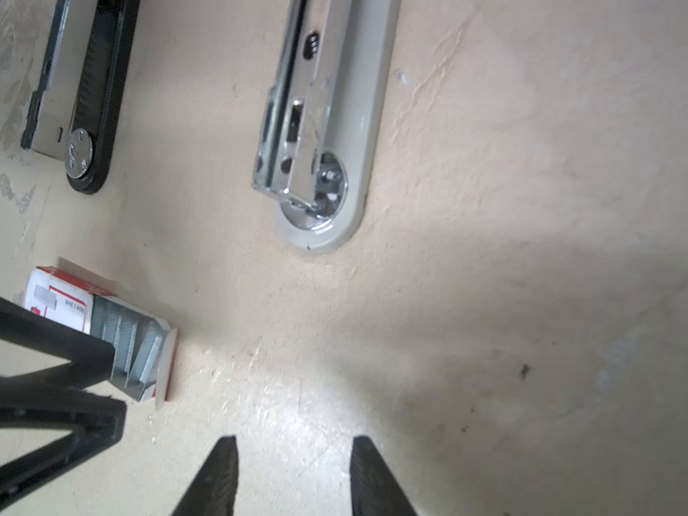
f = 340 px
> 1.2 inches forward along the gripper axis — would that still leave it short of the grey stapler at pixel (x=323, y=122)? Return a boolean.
True
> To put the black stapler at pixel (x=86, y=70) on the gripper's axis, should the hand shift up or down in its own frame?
Shift up.
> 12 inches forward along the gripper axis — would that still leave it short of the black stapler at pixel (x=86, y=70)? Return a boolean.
False
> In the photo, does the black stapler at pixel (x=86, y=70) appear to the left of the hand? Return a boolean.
True
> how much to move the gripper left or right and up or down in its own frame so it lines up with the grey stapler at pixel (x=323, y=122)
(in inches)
It's 0.5 inches right and 3.0 inches up.
